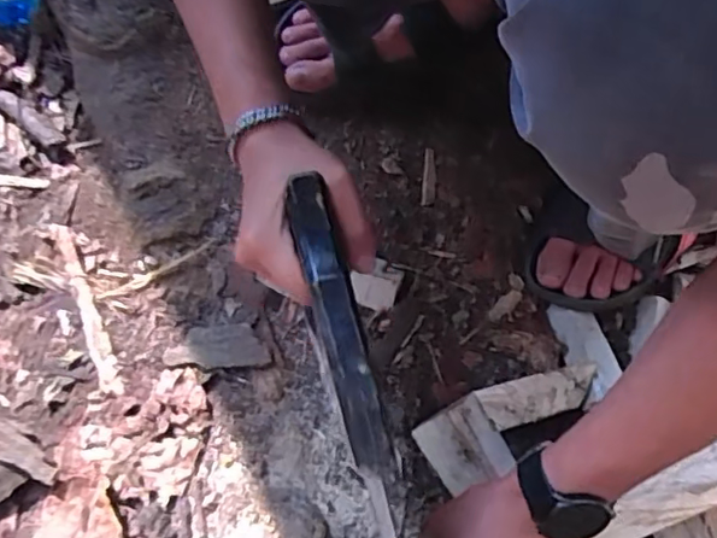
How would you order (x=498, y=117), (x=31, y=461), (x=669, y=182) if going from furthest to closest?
1. (x=498, y=117)
2. (x=31, y=461)
3. (x=669, y=182)

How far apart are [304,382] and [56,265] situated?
237mm

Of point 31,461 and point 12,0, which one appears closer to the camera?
point 31,461

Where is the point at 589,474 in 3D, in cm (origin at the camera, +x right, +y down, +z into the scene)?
(13.7, 11.9, 38.8)

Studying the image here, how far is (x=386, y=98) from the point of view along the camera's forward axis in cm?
65.0

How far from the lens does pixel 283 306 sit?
0.607 m

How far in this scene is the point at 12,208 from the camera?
64.3cm

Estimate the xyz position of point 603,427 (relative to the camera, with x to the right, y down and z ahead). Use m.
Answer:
(0.141, 0.090, 0.377)

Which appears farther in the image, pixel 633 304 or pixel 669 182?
pixel 633 304

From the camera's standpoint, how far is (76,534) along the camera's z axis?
551 mm

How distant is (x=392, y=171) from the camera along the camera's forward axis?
0.642 metres

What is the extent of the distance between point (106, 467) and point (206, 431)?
78 millimetres

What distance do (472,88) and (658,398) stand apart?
1.265ft

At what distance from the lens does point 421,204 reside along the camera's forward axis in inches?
24.88

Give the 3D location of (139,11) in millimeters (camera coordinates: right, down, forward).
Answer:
(-186, -225, 629)

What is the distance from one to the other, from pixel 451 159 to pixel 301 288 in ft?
0.926

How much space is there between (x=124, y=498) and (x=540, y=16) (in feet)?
1.610

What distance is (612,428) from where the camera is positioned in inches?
14.60

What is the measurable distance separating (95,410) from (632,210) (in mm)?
481

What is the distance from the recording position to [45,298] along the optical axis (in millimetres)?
623

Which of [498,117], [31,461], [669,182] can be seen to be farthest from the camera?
[498,117]

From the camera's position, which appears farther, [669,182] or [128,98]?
[128,98]

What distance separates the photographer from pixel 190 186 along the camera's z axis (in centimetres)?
62.5
